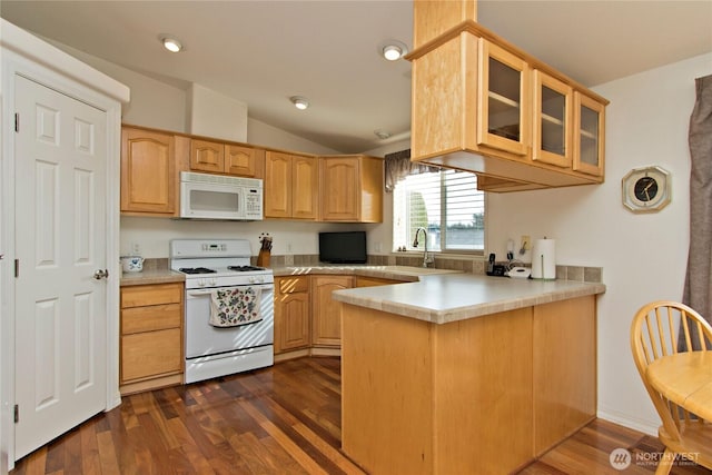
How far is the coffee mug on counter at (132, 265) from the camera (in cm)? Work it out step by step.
Edge pixels: (120, 262), (144, 262)
Physical size ≈ 19.4 cm
Apparent size = 144 - 120 = 24 px
Focal length ≈ 370 px
Distance from the camera = focal length * physical size / apparent size = 370 * 19.4 / 24 = 299.1 cm
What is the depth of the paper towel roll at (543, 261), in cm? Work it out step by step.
Edge pixels: (543, 237), (543, 279)
Physical size ≈ 28.8 cm
Apparent size = 279 - 237 = 42 px
Distance from the camera = focal length * physical size / apparent size = 370 * 28.8 / 42 = 253.7 cm
